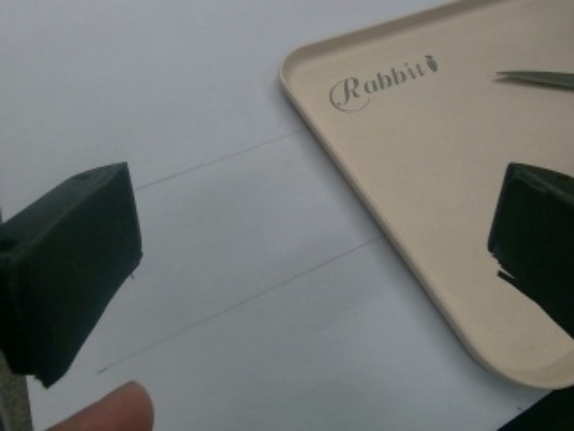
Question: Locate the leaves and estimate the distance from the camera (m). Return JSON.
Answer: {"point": null, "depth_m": null}

Question: Locate the tray with one point. Return JSON.
Answer: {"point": [408, 180]}

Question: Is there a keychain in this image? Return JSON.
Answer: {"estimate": false}

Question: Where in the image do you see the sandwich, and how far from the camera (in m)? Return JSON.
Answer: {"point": null, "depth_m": null}

